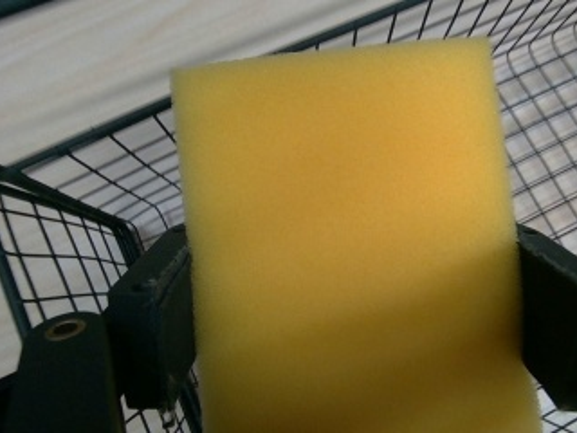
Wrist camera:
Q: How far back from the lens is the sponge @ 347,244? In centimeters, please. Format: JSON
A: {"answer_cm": 7.7}
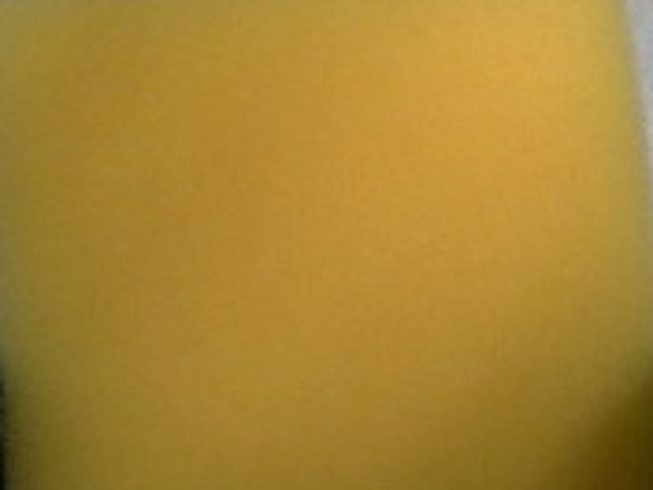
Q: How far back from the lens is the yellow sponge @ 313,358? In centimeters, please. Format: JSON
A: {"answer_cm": 7.5}
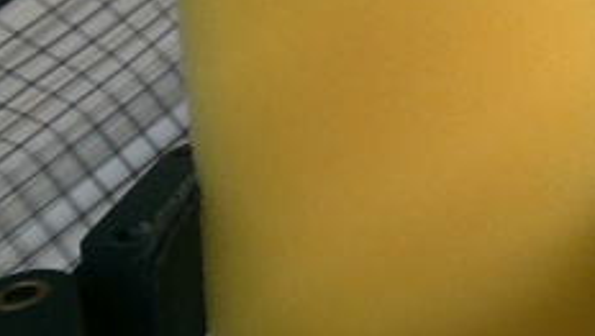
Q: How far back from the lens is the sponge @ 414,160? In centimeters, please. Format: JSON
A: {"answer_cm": 7.5}
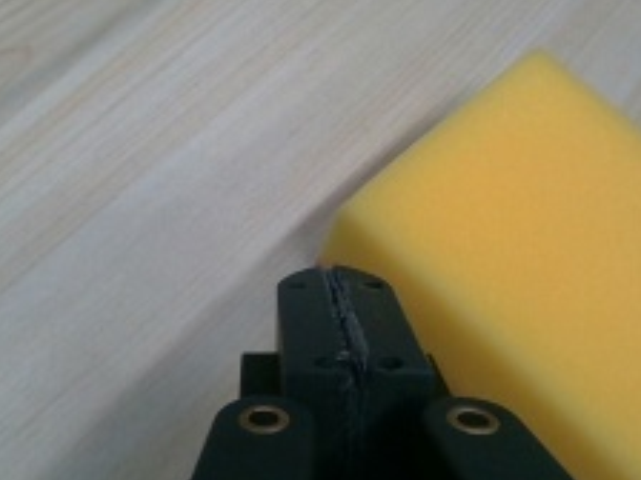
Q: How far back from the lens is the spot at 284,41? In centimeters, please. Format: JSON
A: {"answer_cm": 17.7}
